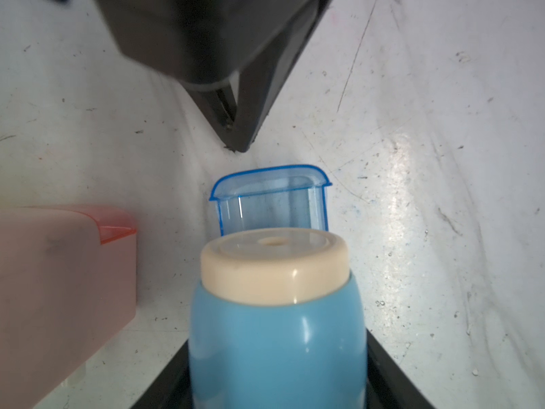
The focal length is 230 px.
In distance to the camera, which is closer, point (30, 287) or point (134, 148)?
point (30, 287)

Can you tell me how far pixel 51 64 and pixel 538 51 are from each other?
266mm

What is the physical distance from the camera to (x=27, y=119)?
129 mm

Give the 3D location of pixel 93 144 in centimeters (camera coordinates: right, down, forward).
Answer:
(-10.4, -3.3, 13.0)

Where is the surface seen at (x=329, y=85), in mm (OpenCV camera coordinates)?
(31, -61, 126)

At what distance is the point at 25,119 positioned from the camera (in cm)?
12.9

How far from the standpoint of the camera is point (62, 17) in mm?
124

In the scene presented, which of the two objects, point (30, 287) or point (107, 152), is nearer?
point (30, 287)

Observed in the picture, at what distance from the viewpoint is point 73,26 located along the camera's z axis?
0.12m

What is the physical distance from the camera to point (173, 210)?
13.3 centimetres

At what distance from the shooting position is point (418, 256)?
0.441 ft

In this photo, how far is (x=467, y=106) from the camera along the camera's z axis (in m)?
0.13

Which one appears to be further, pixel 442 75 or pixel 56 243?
pixel 442 75

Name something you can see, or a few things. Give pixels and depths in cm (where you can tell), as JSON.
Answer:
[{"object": "blue pencil sharpener", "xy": [274, 318]}, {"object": "pink sharpener", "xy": [22, 283], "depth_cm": 7.5}]

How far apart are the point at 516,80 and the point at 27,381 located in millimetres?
251

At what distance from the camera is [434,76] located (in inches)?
4.94

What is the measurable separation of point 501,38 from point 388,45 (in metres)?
0.06

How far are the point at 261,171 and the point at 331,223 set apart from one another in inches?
1.93
